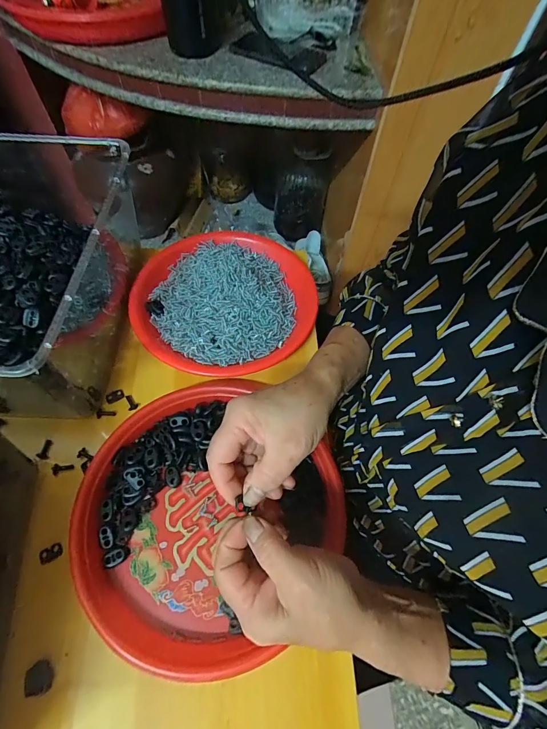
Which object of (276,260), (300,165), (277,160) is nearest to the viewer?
(276,260)

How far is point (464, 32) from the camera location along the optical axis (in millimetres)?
512

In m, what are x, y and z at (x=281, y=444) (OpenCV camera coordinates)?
(0.005, 0.056, 0.242)

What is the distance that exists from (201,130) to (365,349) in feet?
3.268

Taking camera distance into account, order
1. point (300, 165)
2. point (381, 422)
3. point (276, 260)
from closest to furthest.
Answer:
point (381, 422) → point (276, 260) → point (300, 165)

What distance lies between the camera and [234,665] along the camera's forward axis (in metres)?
0.260

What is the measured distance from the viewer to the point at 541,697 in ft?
0.713

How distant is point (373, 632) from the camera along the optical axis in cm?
21.7

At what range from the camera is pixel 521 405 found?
18.6 cm

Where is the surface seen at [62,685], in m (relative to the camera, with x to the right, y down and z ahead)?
(-0.164, 0.250, 0.269)

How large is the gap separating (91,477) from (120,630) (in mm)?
127

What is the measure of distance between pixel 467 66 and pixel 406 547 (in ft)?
2.323

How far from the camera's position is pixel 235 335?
402mm

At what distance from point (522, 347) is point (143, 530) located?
331mm

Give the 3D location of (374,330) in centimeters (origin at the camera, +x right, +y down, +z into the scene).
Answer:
(9.8, -3.3, 33.3)

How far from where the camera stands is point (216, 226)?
103.1 centimetres

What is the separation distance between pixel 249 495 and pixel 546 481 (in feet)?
0.581

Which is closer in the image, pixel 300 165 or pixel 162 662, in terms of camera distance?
pixel 162 662

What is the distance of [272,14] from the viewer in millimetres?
676

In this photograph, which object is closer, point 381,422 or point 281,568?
point 281,568

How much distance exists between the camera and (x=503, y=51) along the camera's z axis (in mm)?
534

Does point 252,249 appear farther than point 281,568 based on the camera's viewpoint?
Yes

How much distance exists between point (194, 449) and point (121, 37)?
2.474 ft
